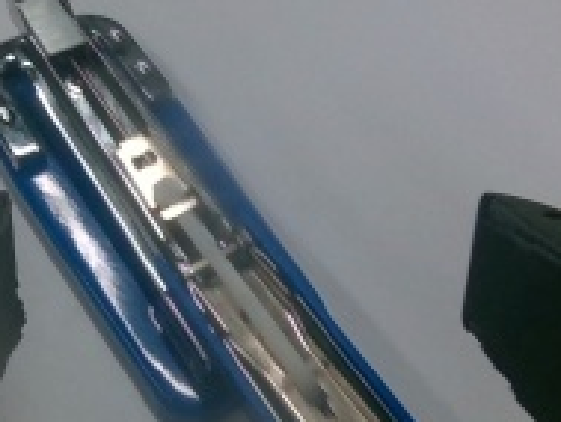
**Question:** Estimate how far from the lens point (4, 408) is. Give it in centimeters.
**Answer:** ~15.1cm

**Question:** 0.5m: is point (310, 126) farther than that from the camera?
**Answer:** No

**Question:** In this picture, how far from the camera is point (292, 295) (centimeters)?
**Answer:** ~14.4cm

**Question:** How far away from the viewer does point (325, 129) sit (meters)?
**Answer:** ~0.214m

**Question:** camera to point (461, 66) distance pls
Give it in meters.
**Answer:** ~0.238m

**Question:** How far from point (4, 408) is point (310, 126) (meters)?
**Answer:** ~0.125m

